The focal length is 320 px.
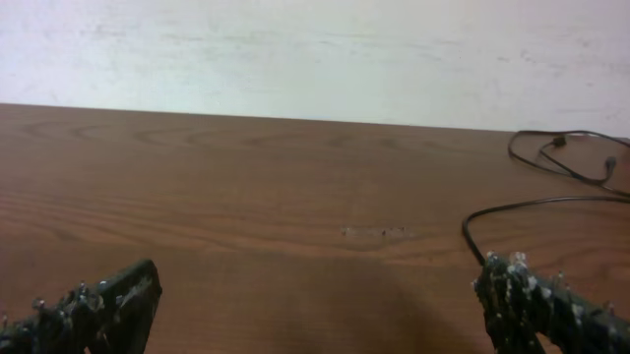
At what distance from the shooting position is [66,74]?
0.601 metres

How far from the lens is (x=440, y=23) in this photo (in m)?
0.514

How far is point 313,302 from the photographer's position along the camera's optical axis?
27.7cm

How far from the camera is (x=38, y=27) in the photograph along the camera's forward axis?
55.9 centimetres

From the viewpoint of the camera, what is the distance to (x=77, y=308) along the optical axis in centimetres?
6.9

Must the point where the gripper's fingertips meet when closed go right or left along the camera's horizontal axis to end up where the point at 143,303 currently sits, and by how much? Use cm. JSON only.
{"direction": "left", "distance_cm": 4.8}

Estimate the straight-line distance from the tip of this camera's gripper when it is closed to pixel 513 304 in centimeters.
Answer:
5.2

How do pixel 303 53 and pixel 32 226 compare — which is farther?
pixel 303 53

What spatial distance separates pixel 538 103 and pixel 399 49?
0.909 feet

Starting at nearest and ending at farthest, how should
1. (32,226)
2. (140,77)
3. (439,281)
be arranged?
(439,281)
(32,226)
(140,77)

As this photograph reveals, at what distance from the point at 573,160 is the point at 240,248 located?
53.8cm

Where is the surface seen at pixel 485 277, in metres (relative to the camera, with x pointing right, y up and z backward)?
(0.048, -0.028, -0.087)

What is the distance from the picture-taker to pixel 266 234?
0.347m

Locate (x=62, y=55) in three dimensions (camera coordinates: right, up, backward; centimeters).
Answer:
(-45.9, 22.1, -58.2)

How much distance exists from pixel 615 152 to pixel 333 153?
48.3 cm

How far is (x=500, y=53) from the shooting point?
532 mm

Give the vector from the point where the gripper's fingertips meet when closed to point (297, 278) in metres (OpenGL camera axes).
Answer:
(-0.013, -0.062, -0.204)

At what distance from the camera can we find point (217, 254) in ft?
1.051

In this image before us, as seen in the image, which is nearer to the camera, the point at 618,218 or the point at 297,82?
the point at 618,218

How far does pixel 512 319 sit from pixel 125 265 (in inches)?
12.89

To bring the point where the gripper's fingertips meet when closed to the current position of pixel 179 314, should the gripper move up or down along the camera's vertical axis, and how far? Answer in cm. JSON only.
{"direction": "down", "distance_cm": 8.0}

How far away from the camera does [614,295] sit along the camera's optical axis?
0.292m

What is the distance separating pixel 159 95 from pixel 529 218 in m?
0.634

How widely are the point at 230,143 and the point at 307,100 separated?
0.551 ft

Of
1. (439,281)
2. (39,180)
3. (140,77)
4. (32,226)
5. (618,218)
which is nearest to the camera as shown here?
(439,281)

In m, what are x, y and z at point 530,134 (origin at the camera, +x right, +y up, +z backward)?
(0.408, 0.077, -0.593)

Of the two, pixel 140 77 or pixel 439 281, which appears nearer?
pixel 439 281
